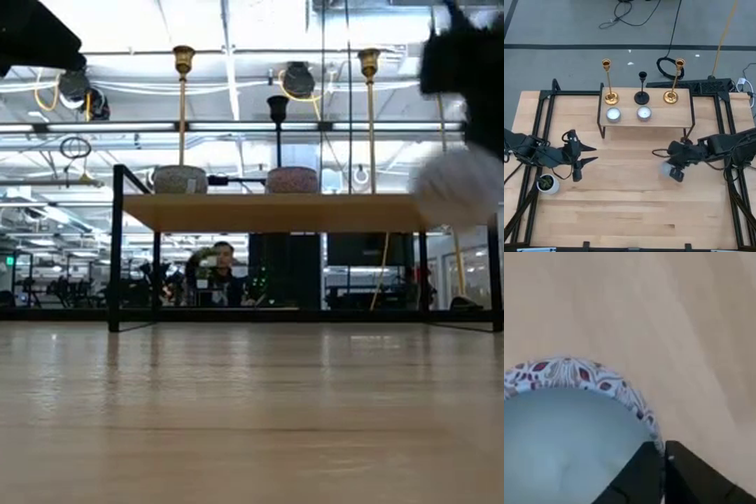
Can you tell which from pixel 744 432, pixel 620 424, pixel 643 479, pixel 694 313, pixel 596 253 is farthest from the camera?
pixel 596 253

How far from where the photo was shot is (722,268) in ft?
0.727

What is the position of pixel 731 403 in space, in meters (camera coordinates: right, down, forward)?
(0.058, 0.015, 0.202)

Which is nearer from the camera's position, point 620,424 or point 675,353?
point 620,424

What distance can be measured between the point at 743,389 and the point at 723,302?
55 mm

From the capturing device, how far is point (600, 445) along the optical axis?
0.355 ft

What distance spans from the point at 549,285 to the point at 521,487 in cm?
16.4

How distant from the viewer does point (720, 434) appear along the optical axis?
0.199 meters

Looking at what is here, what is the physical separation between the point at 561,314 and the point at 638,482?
17.7 centimetres

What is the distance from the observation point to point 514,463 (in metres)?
0.108

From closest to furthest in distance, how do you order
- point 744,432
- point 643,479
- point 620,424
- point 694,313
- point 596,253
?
point 643,479 < point 620,424 < point 744,432 < point 694,313 < point 596,253

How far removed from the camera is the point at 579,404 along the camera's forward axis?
10.7 centimetres

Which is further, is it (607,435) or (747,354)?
(747,354)

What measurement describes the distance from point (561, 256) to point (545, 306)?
0.037 m

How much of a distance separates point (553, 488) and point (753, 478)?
4.94 inches

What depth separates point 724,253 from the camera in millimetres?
223

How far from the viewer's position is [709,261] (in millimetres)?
224

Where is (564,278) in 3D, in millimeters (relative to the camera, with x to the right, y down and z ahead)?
(-44, -66, 238)

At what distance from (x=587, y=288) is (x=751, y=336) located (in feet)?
0.354

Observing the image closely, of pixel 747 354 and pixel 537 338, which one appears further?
pixel 537 338

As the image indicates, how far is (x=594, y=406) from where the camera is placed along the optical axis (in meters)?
0.107

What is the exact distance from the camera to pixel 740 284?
21.8 cm

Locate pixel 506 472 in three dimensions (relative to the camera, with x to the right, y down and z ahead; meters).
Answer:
(-0.039, 0.030, 0.108)
